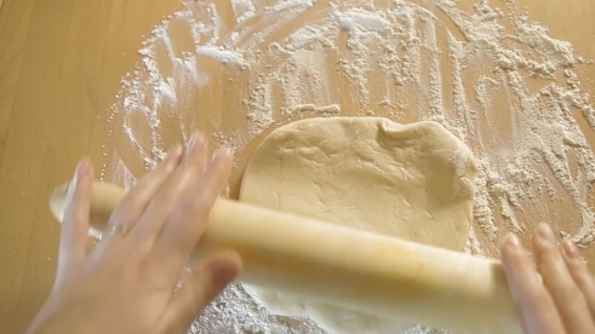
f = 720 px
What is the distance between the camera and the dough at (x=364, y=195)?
52.8 centimetres.
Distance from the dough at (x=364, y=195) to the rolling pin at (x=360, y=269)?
10.6 centimetres.
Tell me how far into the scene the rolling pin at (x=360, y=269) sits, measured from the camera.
42.9 centimetres.
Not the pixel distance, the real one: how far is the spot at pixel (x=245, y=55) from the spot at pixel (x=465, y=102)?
19.0 centimetres.
